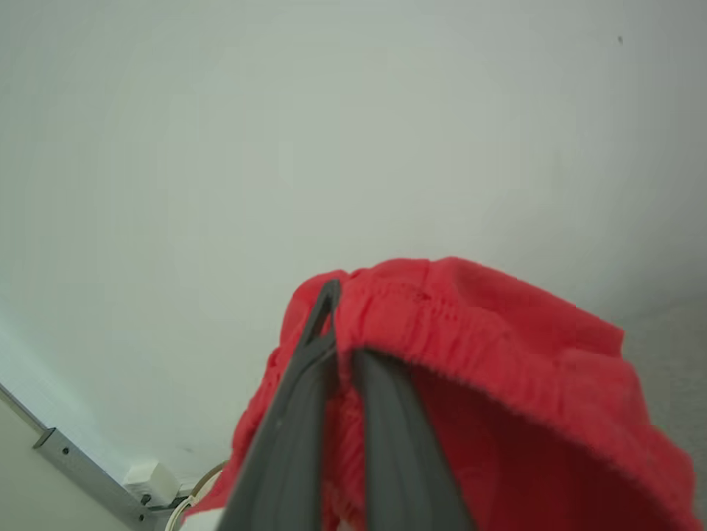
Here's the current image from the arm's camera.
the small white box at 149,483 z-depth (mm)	598
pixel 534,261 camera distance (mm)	445
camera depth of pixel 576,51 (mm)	373
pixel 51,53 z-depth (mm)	414
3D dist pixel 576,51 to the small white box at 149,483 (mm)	882
